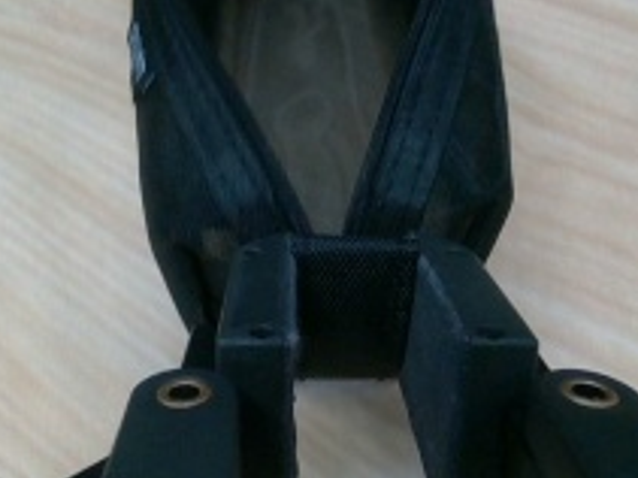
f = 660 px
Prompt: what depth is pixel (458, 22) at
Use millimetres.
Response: 131 millimetres

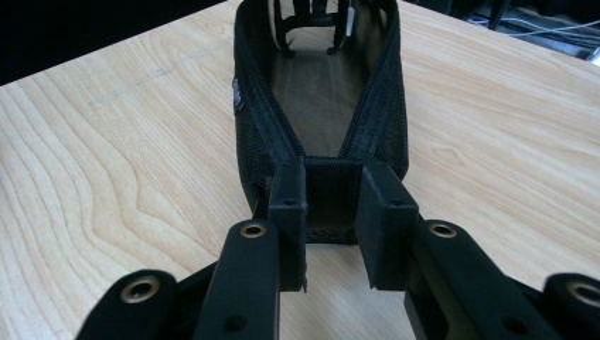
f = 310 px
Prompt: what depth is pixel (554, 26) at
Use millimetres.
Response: 1468 millimetres

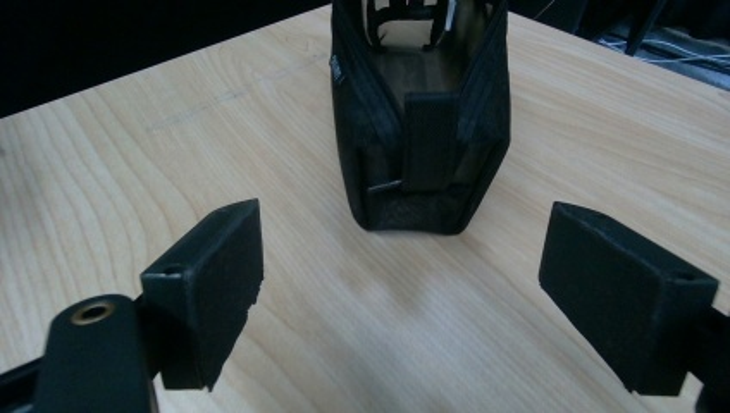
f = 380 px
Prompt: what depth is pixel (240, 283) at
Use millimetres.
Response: 85 millimetres

